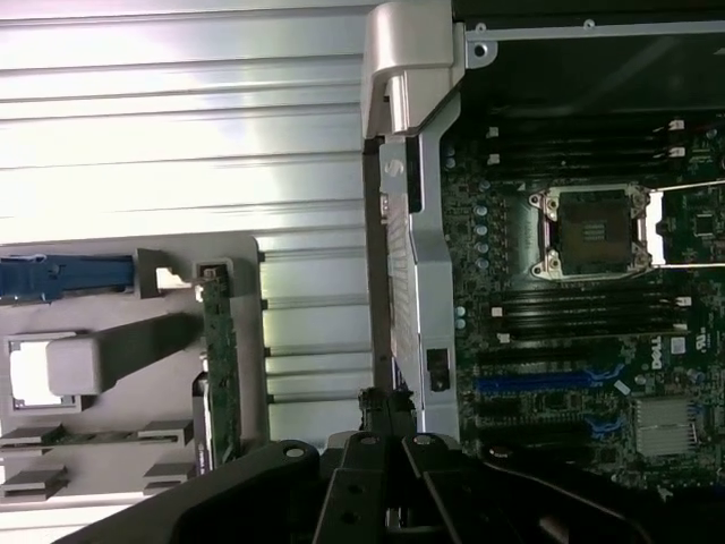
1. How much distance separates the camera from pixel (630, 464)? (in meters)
Around 0.360 m.
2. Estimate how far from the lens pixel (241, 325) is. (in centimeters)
It's roughly 36.7 cm from the lens.
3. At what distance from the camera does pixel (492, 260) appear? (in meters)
The camera is 0.353 m from pixel (492, 260).
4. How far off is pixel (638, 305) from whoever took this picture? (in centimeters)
About 35.4 cm.
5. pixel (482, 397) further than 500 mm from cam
no
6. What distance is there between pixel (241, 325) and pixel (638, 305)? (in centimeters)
Estimated: 32.1 cm.
